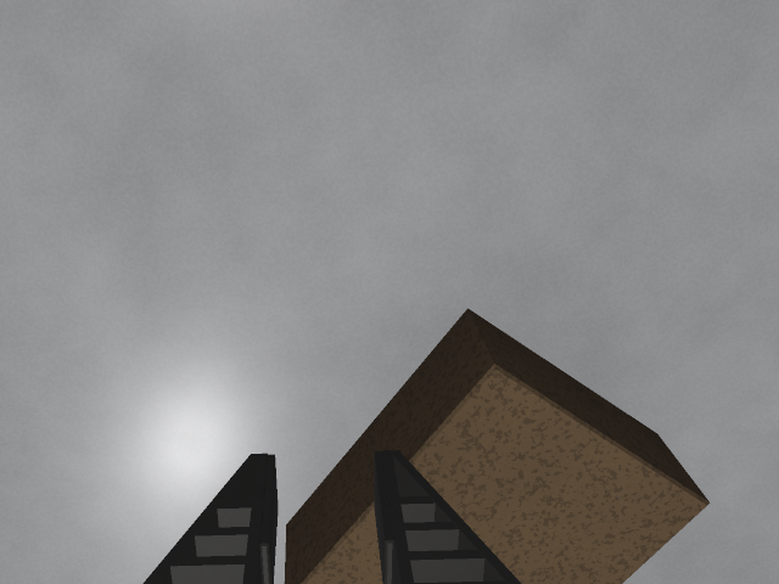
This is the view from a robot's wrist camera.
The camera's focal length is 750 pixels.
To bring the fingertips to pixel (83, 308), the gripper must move 6.4 cm left, 2.9 cm up and 3.6 cm forward.
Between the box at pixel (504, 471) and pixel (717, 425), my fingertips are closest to the box.
